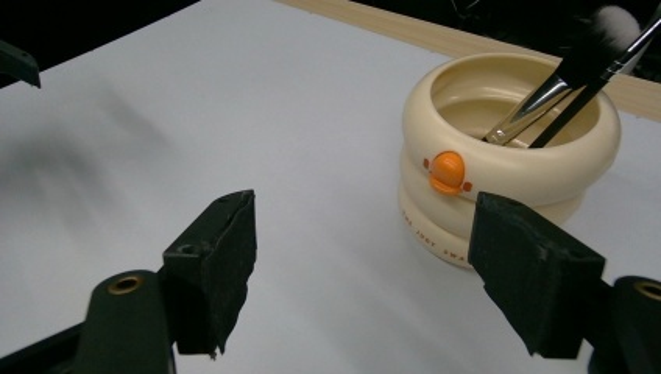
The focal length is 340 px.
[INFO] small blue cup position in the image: small blue cup not visible
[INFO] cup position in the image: (505, 156)
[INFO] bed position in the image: no bed in view
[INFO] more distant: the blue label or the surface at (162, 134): not found
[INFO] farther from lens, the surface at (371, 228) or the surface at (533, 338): the surface at (371, 228)
